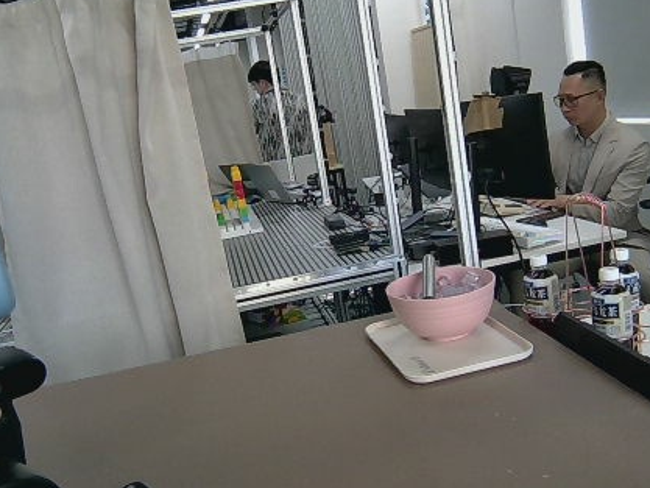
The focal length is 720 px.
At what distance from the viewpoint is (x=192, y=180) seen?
1.98 m

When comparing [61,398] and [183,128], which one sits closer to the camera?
[61,398]

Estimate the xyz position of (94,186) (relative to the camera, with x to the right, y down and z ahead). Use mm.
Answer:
(-627, -157, 1953)

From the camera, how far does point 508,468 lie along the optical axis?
86.2 cm

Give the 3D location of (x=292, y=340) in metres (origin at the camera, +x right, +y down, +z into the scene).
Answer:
(-0.066, 0.194, 1.446)

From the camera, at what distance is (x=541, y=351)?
3.884ft

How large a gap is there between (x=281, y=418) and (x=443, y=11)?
33.08 inches

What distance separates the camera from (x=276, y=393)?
1194 millimetres

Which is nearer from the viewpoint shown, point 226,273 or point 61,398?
point 61,398

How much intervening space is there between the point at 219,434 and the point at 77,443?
0.24 metres

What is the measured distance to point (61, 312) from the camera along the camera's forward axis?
79.00 inches

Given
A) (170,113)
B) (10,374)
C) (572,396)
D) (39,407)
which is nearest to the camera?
(10,374)

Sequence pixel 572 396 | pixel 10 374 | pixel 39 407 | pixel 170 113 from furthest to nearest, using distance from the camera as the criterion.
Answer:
pixel 170 113
pixel 39 407
pixel 572 396
pixel 10 374

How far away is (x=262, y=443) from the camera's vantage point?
3.386 ft

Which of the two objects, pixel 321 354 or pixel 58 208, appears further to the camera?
pixel 58 208

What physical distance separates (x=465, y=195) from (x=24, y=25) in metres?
1.24

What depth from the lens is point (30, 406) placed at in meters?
1.33

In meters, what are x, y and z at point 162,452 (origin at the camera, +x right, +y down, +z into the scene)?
(-0.237, 0.305, 1.052)

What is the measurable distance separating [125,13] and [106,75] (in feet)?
0.57

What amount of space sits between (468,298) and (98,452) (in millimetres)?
647

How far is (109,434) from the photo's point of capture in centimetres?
115.3

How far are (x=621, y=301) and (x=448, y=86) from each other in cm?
54.2

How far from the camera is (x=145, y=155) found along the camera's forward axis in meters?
1.93
